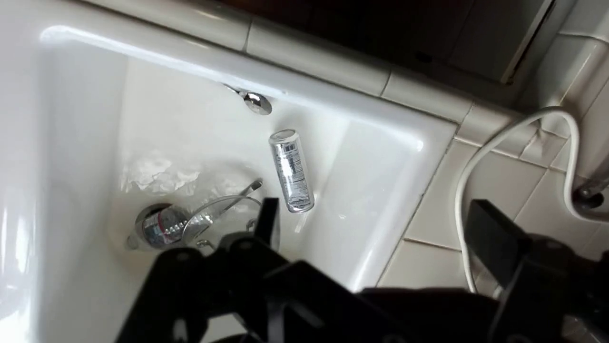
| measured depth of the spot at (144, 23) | 12 in |
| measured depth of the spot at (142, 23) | 12 in |
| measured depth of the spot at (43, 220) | 16 in |
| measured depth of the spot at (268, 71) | 14 in |
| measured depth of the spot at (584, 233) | 21 in |
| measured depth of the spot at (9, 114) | 13 in |
